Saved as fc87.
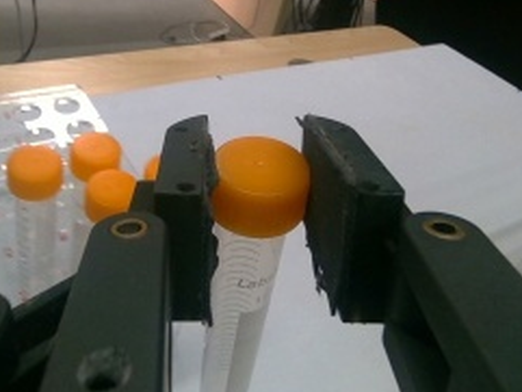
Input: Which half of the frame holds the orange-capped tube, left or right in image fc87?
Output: left
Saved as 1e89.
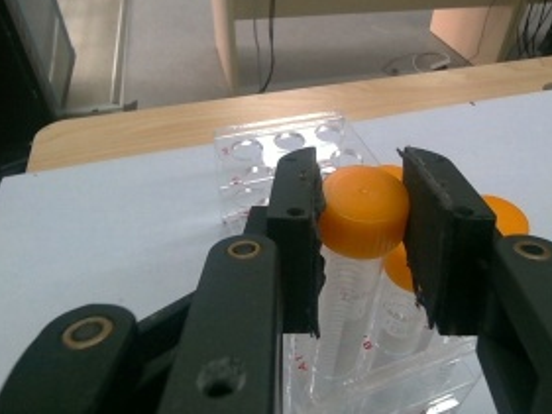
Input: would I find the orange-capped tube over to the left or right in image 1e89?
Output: right
